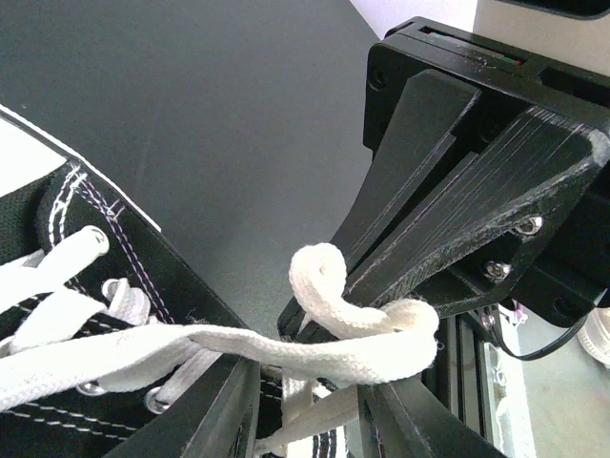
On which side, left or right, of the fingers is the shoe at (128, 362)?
left

